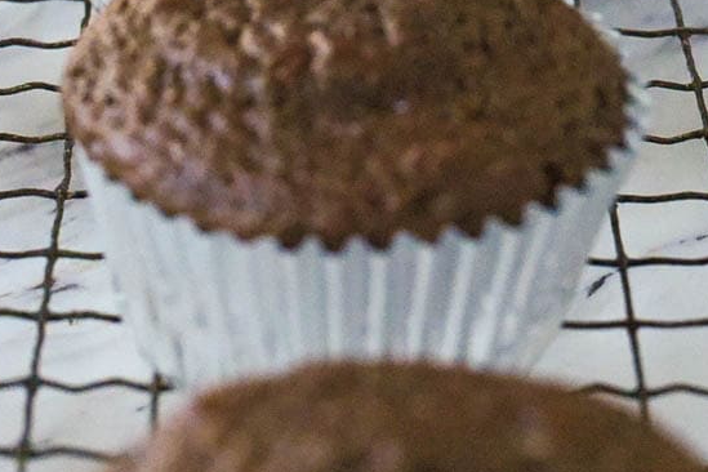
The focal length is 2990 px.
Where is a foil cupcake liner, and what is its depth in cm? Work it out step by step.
Position in the image: (354, 284)
Edges: (127, 303), (587, 259)
Size in the image = √((587 − 127)² + (303 − 259)²) = 462 px
True size ≈ 5.8 cm
Depth = focal length × true size ÷ size in the image = 2990 × 5.8 ÷ 462 = 37.5 cm
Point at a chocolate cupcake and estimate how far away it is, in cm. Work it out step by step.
Position in the image: (346, 155)
Edges: (83, 150), (627, 160)
Size in the image = √((627 − 83)² + (160 − 150)²) = 544 px
True size ≈ 6.7 cm
Depth = focal length × true size ÷ size in the image = 2990 × 6.7 ÷ 544 = 36.8 cm
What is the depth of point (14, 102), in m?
0.443
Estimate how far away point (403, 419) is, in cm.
32.0
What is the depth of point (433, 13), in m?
0.376
